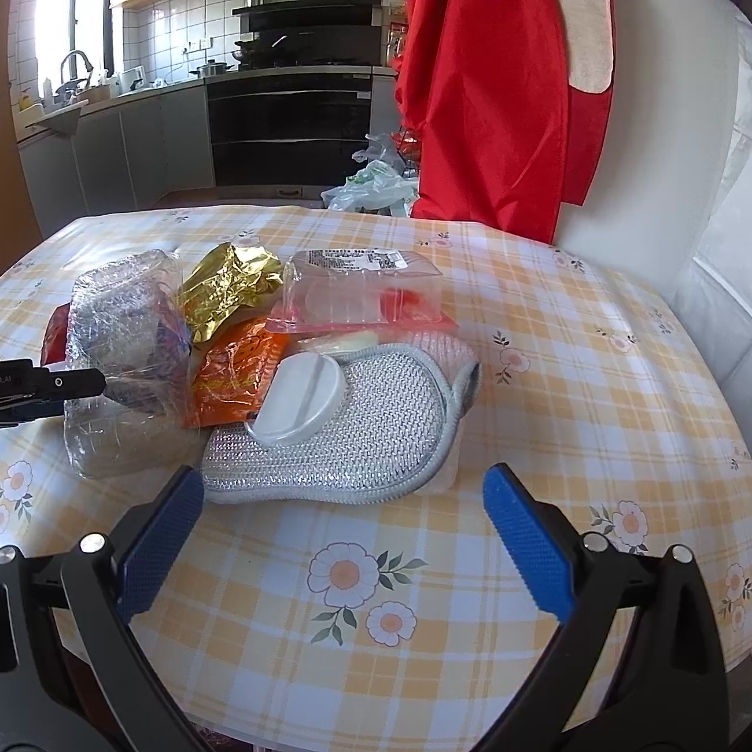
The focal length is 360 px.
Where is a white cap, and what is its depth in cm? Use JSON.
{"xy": [307, 387], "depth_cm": 19.6}
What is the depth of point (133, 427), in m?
0.200
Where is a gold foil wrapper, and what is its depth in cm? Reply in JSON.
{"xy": [233, 277], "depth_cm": 32.1}
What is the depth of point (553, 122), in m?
0.311
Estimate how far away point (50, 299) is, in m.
0.350
